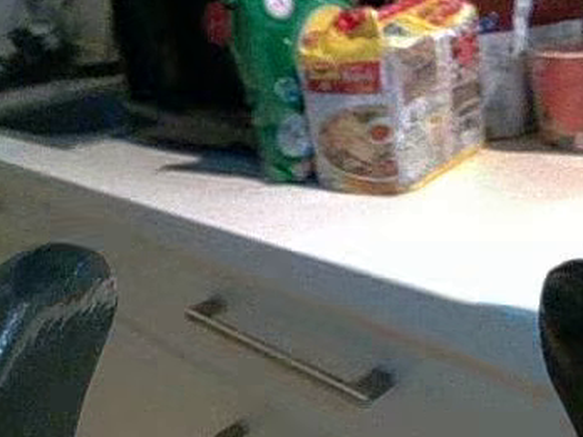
How far into the scene is the yellow noodle pack near (x=392, y=97), counting from the camera?
About 48.1 centimetres
Calculate the distance from the green packet near (x=275, y=66) to the yellow noodle pack near (x=392, y=97).
About 10.8 centimetres
Tell me if pixel (x=449, y=342) is beyond 20 centimetres from the camera. Yes or no?
Yes
Tell me how far into the scene the green packet near (x=275, y=66) sits, measured from the camera.
About 53.8 centimetres
Which is the more faraway one, pixel (x=36, y=282) or pixel (x=495, y=231)?
Pixel (x=495, y=231)
How far into the scene is pixel (x=310, y=104), counting from the camera?
About 52.2 centimetres
Please report the distance between the lens and pixel (x=493, y=22).
About 57.8 centimetres
